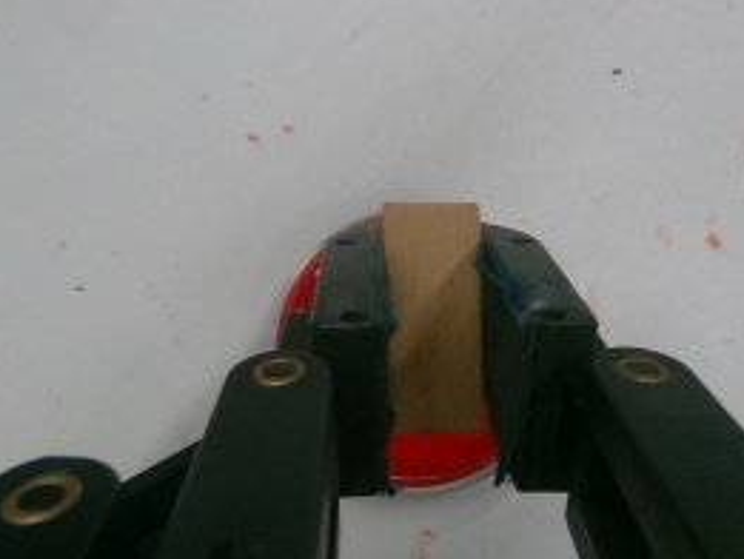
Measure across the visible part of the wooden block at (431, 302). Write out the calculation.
Physical size ≈ 3.9 cm
Edges: (431, 203), (431, 432)
Size in pixels = 432 − 203 = 229 px
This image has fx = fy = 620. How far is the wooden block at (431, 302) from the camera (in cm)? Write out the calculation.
Depth = focal length × physical size ÷ size in pixels = 620 × 3.9 ÷ 229 = 10.6 cm
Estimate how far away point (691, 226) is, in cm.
18.3
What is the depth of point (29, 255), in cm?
20.0
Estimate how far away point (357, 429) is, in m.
0.085
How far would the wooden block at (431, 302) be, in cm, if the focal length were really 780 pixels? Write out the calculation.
Depth = focal length × physical size ÷ size in pixels = 780 × 3.9 ÷ 229 = 13.3 cm
